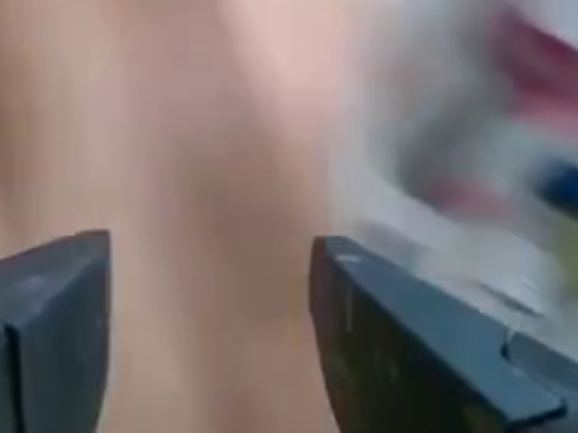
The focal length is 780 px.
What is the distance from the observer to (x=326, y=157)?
0.221 metres

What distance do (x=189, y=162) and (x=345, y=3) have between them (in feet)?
0.231

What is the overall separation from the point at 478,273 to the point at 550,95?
0.196 ft

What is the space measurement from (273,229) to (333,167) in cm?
2.5

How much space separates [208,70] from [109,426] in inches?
3.97

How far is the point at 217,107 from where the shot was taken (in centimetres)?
22.1

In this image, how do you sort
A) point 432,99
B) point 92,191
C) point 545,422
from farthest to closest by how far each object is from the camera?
point 92,191 > point 432,99 > point 545,422

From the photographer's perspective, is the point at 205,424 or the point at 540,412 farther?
the point at 205,424

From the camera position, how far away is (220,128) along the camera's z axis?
0.219 m

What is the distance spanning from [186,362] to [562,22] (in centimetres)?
11.6

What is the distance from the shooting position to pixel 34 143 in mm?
208

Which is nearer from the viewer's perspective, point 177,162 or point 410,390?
point 410,390

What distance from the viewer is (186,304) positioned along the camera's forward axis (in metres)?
0.203

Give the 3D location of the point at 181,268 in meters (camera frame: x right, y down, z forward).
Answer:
(-0.029, 0.013, 0.206)

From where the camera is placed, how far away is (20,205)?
203 millimetres

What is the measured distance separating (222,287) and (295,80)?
0.211 feet

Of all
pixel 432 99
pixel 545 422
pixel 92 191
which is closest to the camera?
pixel 545 422

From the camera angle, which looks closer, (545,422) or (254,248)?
(545,422)

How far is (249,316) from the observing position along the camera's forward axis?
20.5 cm

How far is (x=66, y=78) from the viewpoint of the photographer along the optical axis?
8.50 inches

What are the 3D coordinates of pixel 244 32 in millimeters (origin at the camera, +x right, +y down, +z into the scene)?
(-13, -55, 229)

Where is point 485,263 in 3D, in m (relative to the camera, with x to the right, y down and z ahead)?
(0.047, 0.011, 0.206)

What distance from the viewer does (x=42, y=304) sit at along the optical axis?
0.242 feet
